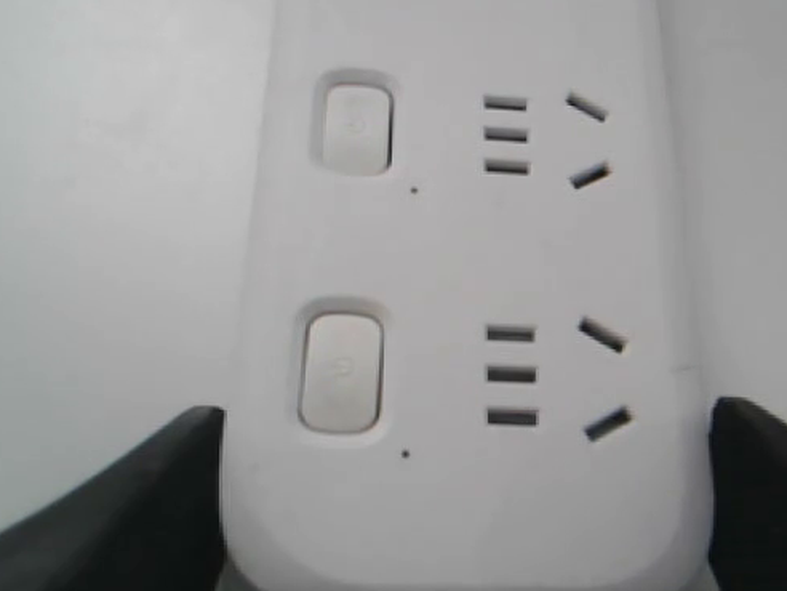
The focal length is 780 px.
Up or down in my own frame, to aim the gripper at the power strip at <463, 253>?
up
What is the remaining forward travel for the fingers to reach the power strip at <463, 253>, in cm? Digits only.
1.2
